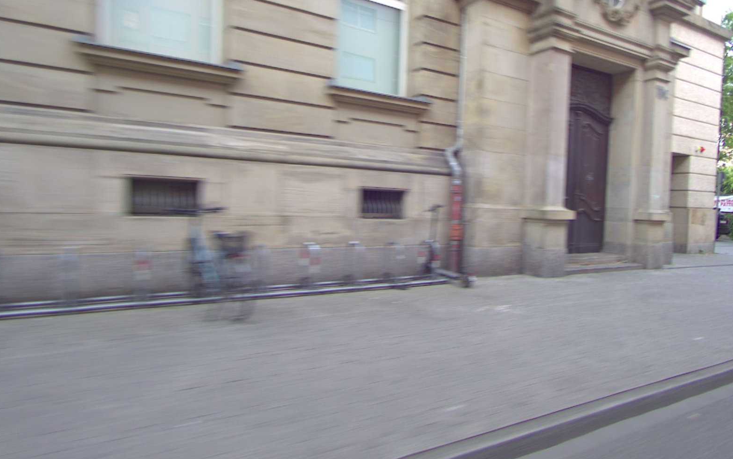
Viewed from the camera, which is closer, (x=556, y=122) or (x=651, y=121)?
(x=556, y=122)

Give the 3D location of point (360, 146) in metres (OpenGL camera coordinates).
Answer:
(-0.09, 1.34, -7.73)

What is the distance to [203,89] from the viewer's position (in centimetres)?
664

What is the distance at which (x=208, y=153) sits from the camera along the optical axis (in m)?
6.45

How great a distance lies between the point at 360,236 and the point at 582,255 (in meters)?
5.06

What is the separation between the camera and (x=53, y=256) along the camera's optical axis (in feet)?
18.6

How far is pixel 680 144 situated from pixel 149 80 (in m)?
15.2

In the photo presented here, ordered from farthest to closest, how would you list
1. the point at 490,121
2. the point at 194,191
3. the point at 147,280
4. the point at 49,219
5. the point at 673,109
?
1. the point at 673,109
2. the point at 490,121
3. the point at 194,191
4. the point at 147,280
5. the point at 49,219

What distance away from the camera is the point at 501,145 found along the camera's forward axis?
8.50m

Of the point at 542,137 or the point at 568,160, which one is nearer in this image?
the point at 542,137

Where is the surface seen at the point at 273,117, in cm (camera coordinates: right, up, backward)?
(-142, 164, -703)

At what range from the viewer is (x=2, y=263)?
5420 mm

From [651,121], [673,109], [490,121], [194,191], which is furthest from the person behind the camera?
[673,109]

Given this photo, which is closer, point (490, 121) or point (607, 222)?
point (490, 121)

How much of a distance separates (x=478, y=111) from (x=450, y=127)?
2.22 feet

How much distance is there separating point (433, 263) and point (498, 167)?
95.1 inches

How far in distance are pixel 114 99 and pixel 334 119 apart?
10.3 ft

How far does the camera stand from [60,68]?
5818 millimetres

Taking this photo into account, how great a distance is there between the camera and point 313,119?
735 centimetres

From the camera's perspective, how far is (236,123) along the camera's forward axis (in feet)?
22.3

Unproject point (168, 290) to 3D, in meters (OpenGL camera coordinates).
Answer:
(-2.52, -0.75, -6.01)

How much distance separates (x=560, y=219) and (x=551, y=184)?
0.68 metres

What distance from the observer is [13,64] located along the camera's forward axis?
219 inches
